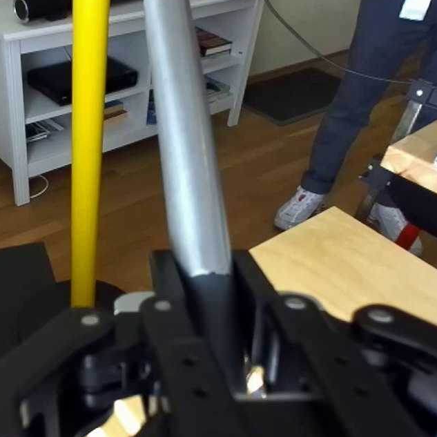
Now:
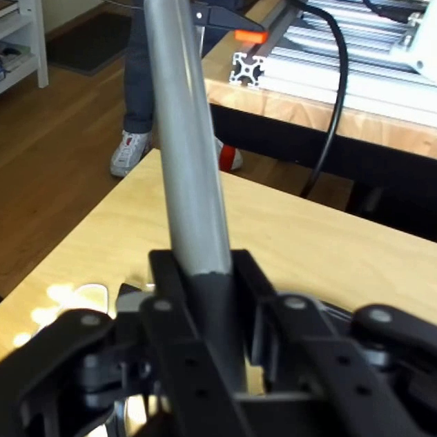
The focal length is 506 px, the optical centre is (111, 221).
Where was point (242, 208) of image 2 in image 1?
[409, 285]
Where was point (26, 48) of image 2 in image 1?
[226, 87]
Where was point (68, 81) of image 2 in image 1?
[256, 126]
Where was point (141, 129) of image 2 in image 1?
[319, 189]
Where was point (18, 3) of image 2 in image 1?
[231, 45]
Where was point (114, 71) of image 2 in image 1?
[306, 126]
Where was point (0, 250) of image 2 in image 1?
hidden
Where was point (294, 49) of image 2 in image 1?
out of view
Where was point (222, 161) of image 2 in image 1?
[401, 239]
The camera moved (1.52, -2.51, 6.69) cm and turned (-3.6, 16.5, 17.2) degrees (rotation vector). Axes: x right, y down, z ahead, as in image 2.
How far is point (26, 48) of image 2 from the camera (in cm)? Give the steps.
Same point in image 1: (226, 87)
Lens distortion: small
Corrected for the turn = (226, 87) rotated by (3.6, -16.5, -17.2) degrees = (31, 48)
Disparity in x = 31 - 26 = 5 px, too small to triangulate
Depth ≈ 221.6 cm
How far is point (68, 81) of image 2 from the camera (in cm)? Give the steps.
Same point in image 1: (256, 126)
Lens distortion: small
Corrected for the turn = (256, 126) rotated by (3.6, -16.5, -17.2) degrees = (71, 80)
Disparity in x = 71 - 68 = 3 px, too small to triangulate
Depth ≈ 240.8 cm
